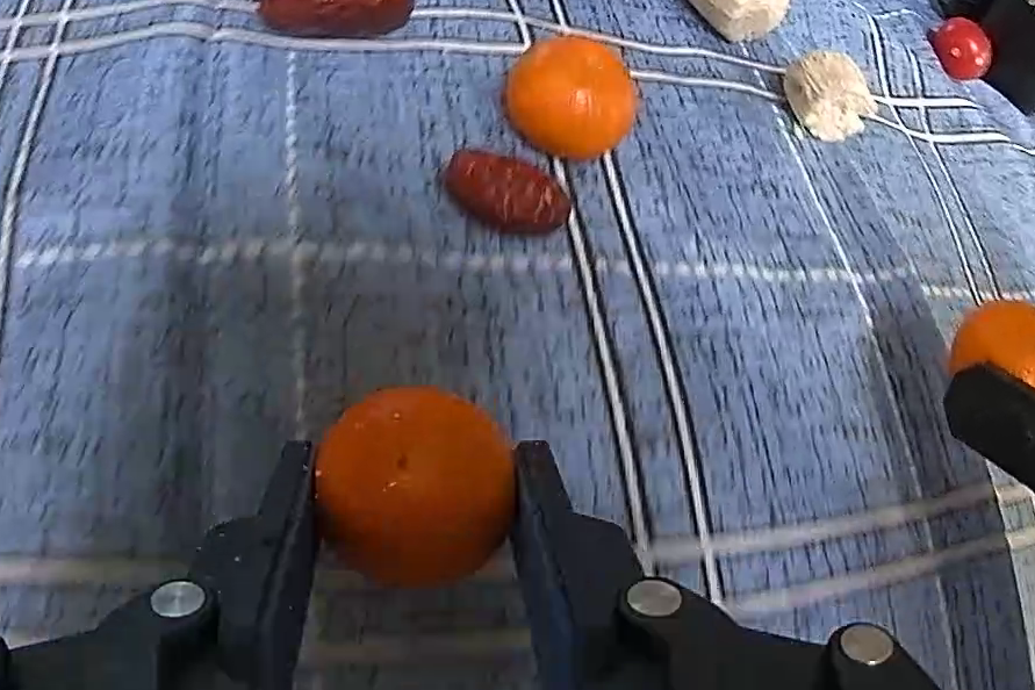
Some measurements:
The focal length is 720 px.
(1) On screen, is the small orange near column 416, row 475 positioned down or up compared with the red date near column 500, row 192?
A. up
B. down
Solution: B. down
(2) To reach the small orange near column 416, row 475, which is stationary, would the red date move closer to the camera or farther from the camera?
A. closer
B. farther
Solution: A. closer
(3) Look at the tangerine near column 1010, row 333: is the small orange near column 416, row 475 to its left or its right in the photo?
A. right
B. left
Solution: B. left
(4) With the tangerine as the goal, is the required motion of the red date to the left or to the right in the image?
A. left
B. right
Solution: B. right
